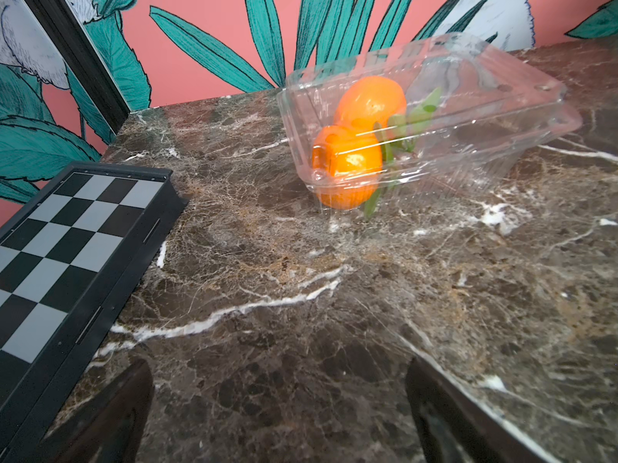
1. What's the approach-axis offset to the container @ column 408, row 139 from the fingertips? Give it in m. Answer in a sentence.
Measured along the approach axis, the fingertips are short of the container @ column 408, row 139 by 0.116 m.
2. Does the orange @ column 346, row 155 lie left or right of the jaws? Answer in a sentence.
Relative to the end effector, the orange @ column 346, row 155 falls on the right.
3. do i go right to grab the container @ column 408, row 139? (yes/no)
yes
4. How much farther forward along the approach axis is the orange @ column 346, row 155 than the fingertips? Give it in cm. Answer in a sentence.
The along-axis distance from the fingertips to the orange @ column 346, row 155 works out to 11.2 cm.
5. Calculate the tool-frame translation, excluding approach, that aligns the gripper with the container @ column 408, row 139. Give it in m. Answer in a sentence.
The alignment correction needed for the container @ column 408, row 139 in the gripper frame is 0.088 m to the right and 0.058 m up.
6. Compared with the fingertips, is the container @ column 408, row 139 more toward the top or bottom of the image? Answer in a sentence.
The container @ column 408, row 139 is nearer the top of the image than the fingertips.
